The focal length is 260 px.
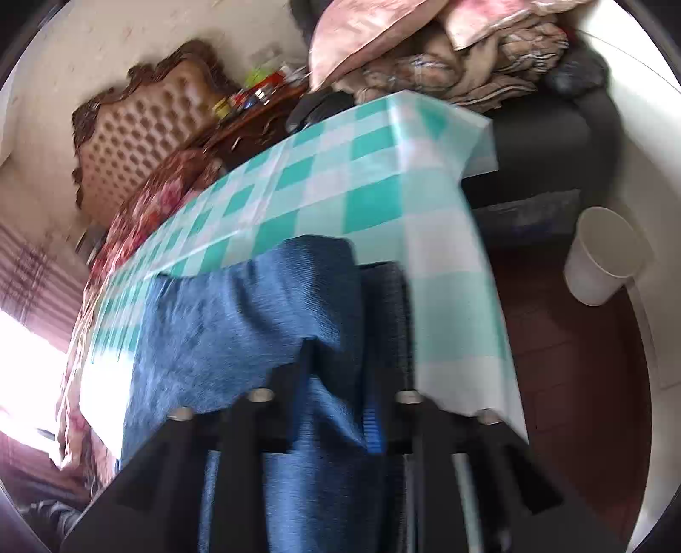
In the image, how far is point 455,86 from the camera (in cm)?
40.6

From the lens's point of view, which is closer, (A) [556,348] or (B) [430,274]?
(B) [430,274]

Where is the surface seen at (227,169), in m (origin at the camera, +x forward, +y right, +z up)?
(1.056, -0.532, 0.524)

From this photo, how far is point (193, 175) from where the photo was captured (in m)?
1.053

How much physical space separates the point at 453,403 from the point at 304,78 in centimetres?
116.1

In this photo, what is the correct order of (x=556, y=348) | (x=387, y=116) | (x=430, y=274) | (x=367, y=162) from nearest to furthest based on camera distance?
(x=430, y=274), (x=367, y=162), (x=387, y=116), (x=556, y=348)

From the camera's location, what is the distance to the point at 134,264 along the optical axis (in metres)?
0.612

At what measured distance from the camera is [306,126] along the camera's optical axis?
1.692 feet

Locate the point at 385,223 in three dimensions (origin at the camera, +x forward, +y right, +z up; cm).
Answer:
(20.1, 3.5, 4.5)

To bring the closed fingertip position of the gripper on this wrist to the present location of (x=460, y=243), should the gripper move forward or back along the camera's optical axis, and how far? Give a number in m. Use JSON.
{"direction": "forward", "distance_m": 0.035}

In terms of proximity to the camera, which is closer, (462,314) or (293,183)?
(462,314)

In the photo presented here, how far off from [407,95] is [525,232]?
0.531 meters

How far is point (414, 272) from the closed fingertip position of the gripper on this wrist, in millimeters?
75

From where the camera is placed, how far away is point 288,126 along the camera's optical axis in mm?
550

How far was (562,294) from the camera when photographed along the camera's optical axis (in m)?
0.597

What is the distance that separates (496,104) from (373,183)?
437 mm

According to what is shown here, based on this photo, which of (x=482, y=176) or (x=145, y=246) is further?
(x=145, y=246)

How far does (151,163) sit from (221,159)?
33.90 inches

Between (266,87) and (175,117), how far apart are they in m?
0.688

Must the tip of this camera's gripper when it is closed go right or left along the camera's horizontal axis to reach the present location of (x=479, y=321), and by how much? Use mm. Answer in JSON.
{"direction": "right", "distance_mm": 78}

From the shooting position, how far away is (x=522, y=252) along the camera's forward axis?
71.8cm

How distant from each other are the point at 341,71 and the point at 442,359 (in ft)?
1.812

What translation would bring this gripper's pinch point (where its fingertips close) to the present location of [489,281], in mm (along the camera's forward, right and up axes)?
(23, 96, 36)

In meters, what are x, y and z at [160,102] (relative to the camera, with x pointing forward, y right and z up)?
(0.959, -1.039, 1.026)

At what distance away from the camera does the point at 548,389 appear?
1.691 feet

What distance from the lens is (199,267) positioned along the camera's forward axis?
0.328 meters

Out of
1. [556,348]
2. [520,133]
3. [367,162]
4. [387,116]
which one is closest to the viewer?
[367,162]
